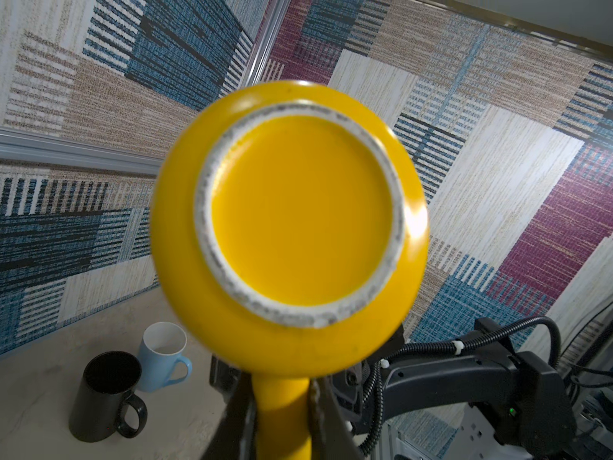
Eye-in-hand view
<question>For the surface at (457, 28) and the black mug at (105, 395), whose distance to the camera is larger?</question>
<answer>The surface at (457, 28)</answer>
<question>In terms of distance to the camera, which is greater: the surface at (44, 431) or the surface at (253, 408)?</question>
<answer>The surface at (44, 431)</answer>
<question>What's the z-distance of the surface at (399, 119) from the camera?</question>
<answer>661 millimeters</answer>
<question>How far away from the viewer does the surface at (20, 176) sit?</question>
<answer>360 millimeters</answer>
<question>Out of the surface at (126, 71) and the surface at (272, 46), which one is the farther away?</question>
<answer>The surface at (272, 46)</answer>
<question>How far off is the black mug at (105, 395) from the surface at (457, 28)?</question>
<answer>948 millimeters</answer>
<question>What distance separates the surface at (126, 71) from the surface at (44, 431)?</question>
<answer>561 millimeters</answer>
